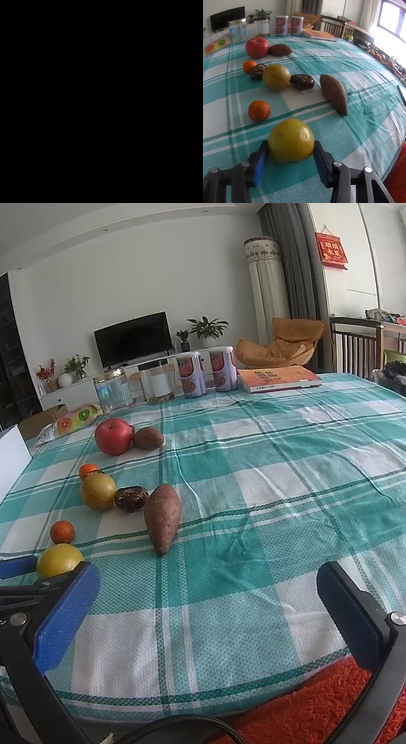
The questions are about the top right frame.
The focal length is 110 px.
From the small orange seen at <259, 110> to the green-and-white checked tablecloth seen at <352, 139> it is 5.6 in.
From the yellow citrus fruit seen at <291, 139> to the sweet potato seen at <334, 93> it is 4.6 in.
Side to side, the width of the small orange seen at <259, 110> is about 1.2 in.
Side to side, the width of the yellow citrus fruit seen at <291, 139> is about 1.8 in.
The range from the camera to the small orange seen at <259, 110> is 5.4 in.
